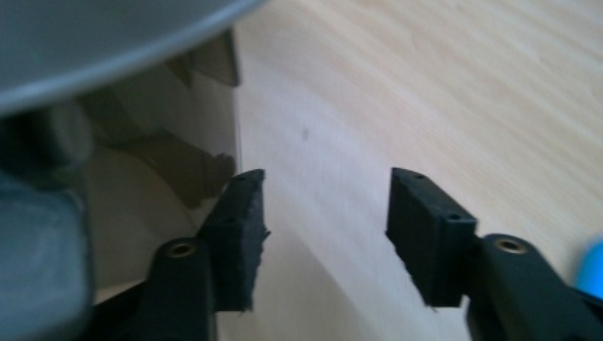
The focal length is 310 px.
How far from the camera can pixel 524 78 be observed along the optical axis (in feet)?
0.69

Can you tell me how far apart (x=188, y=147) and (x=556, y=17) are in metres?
0.30

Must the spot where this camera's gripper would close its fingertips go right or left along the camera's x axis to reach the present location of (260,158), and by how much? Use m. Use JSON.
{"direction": "left", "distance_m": 0.030}

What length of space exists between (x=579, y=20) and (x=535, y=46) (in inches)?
2.45

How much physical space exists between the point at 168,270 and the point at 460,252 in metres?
0.06

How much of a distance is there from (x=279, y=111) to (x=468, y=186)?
10.9 centimetres

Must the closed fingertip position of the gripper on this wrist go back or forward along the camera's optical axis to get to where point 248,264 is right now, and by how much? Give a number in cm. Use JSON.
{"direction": "back", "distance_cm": 4.1}

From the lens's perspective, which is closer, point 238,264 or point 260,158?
point 238,264

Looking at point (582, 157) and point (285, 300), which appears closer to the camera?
point (285, 300)

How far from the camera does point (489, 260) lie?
0.06 metres

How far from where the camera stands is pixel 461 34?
23.0 cm

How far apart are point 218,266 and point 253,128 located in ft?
0.36

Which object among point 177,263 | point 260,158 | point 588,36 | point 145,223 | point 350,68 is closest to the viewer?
point 177,263

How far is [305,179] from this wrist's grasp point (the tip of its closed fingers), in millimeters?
42

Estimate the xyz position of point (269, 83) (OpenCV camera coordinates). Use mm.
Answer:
(-19, -53, 187)

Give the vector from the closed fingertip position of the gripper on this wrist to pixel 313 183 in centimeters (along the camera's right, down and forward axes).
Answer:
(-0.3, 0.0, 4.0)

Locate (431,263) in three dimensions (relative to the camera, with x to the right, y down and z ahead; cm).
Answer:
(3.2, 2.3, 7.4)

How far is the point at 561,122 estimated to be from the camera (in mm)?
191

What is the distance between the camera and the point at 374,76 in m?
0.20

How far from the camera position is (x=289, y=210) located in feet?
0.47

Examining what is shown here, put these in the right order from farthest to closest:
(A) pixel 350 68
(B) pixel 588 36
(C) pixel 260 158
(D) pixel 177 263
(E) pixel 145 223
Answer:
(B) pixel 588 36 > (A) pixel 350 68 > (C) pixel 260 158 > (E) pixel 145 223 > (D) pixel 177 263

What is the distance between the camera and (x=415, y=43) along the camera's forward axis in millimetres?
221

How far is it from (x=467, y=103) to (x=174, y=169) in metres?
0.18

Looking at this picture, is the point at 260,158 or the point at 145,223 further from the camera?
the point at 260,158

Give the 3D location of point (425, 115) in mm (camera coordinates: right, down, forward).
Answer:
(75, -33, 185)

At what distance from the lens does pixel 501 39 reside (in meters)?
0.23

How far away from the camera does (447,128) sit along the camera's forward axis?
7.11 inches
